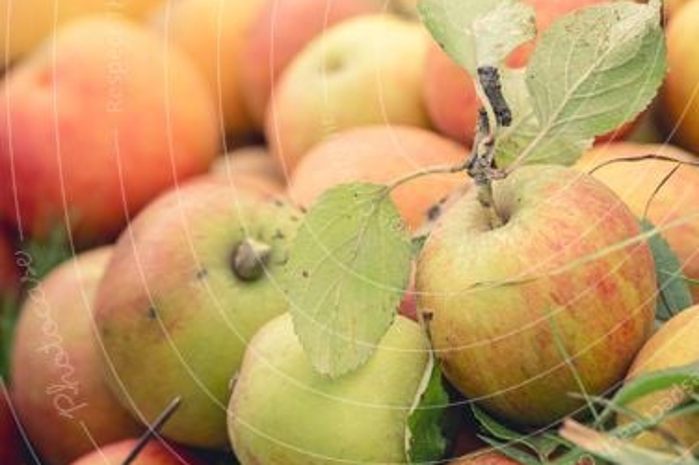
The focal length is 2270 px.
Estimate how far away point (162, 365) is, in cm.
62.4
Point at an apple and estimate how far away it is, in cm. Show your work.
Location: (192, 302)
Opposite edges: (149, 423), (231, 186)
Span in pixels = √((231 − 149)² + (423 − 186)²) = 251 px
True span ≈ 6.9 cm
Distance = focal length × true span ÷ span in pixels = 2270 × 6.9 ÷ 251 = 62.4 cm
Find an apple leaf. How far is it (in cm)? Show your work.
Location: (346, 276)
Opposite edges: (328, 376), (363, 185)
Span in pixels = √((363 − 328)² + (376 − 185)²) = 194 px
True span ≈ 5.0 cm
Distance = focal length × true span ÷ span in pixels = 2270 × 5.0 ÷ 194 = 58.5 cm
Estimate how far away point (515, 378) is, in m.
0.568
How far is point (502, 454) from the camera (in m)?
0.577
